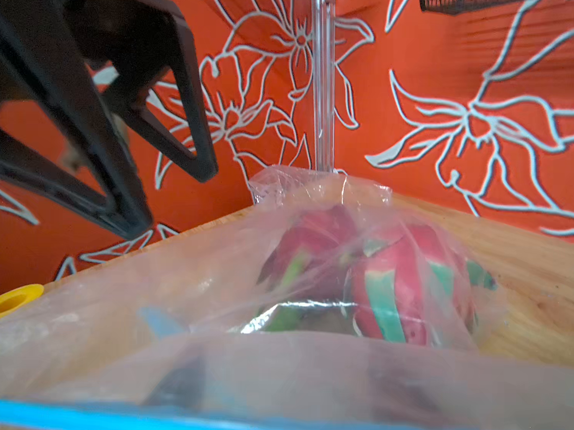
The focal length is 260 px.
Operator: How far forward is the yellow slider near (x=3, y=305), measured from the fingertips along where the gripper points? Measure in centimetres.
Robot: approx. 14.8 cm
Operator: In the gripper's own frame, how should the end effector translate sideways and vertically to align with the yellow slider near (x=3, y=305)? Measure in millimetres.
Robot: 320 mm to the left and 127 mm down
